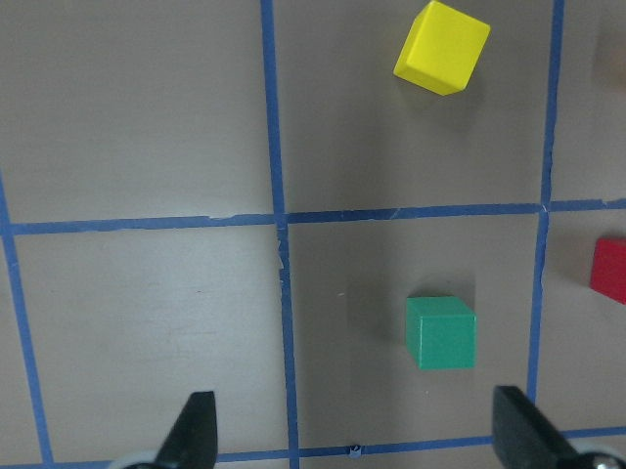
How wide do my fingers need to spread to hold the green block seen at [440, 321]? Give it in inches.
2.4
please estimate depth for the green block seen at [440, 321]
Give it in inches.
15.0
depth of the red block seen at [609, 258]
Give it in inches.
16.2
